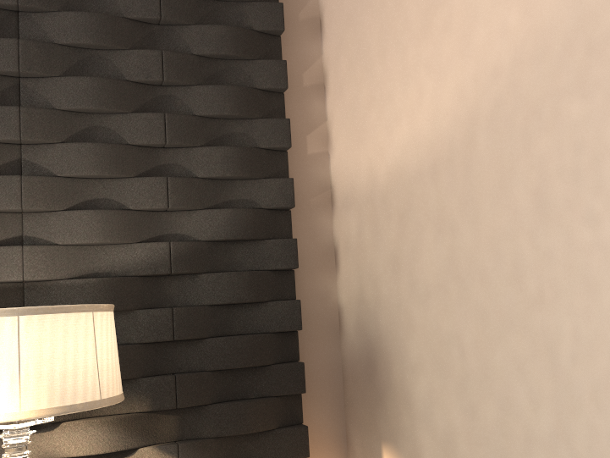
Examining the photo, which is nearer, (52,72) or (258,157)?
(52,72)

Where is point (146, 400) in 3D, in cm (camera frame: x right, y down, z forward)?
(-46, 50, 225)

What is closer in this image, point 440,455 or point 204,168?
point 440,455

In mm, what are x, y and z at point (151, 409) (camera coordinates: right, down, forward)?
(-445, 527, 2249)

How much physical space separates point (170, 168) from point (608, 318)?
5.00 ft

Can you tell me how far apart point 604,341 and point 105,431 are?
148 centimetres

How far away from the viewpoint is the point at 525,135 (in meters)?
1.46

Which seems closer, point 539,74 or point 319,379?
point 539,74

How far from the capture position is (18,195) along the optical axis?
2204mm

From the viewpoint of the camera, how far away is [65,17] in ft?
7.60

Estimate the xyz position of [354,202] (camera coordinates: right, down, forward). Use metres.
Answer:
(0.16, -0.08, 2.38)

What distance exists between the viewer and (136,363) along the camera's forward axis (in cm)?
226

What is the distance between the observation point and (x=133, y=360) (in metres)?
2.25

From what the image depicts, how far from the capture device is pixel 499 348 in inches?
61.9

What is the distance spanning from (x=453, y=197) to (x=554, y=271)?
16.6 inches

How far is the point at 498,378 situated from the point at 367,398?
0.79 meters

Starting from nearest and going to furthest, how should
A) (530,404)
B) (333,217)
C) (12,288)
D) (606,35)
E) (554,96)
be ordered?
(606,35), (554,96), (530,404), (12,288), (333,217)

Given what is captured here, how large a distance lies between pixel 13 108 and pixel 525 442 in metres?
1.67

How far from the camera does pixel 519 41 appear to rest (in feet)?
4.84

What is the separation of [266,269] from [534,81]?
122cm

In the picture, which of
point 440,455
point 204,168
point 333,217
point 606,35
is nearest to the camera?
point 606,35

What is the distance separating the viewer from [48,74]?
2286mm

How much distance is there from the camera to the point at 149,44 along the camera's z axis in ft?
7.91
